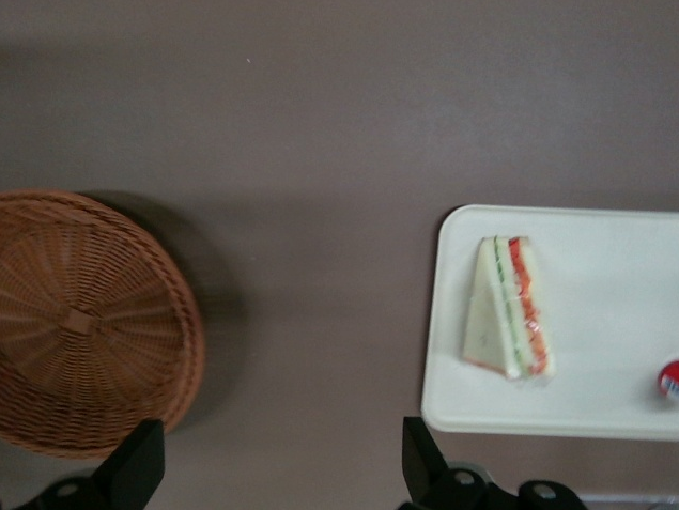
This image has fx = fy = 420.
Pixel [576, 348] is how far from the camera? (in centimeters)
Its depth is about 46.3 centimeters.
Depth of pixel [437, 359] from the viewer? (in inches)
18.4 inches, roughly.
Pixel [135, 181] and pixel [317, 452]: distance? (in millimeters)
About 374 millimeters apart.
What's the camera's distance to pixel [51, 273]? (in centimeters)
Roughly 44.6 centimeters.
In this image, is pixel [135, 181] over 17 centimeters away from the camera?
Yes
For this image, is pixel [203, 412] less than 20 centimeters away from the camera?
No
